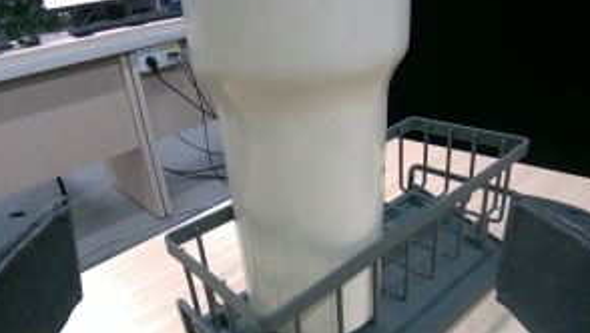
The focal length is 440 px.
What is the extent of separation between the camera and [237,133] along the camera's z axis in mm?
193

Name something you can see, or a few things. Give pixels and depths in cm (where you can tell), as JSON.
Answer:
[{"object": "tumbler", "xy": [300, 117], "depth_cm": 17.8}, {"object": "basket", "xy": [450, 137]}]

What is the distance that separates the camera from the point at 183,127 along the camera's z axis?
1.750m

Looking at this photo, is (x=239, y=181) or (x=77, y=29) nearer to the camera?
(x=239, y=181)

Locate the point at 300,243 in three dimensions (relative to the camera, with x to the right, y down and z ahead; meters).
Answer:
(0.002, 0.036, 0.205)

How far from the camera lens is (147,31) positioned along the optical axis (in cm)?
153.3

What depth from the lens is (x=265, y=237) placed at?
20.8 cm

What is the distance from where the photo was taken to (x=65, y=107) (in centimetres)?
139.1

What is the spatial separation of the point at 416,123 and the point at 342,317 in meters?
0.201

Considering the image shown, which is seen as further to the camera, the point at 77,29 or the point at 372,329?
the point at 77,29

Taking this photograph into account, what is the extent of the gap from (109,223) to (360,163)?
1792mm

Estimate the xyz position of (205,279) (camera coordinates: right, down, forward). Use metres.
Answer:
(-0.043, 0.055, 0.206)

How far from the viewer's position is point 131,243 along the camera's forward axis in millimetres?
1622

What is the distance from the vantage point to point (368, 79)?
0.578ft

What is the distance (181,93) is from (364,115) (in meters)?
1.600

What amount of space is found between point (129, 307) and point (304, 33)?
27.9cm

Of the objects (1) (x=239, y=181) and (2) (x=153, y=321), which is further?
(2) (x=153, y=321)

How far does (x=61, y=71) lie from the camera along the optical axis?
53.33 inches
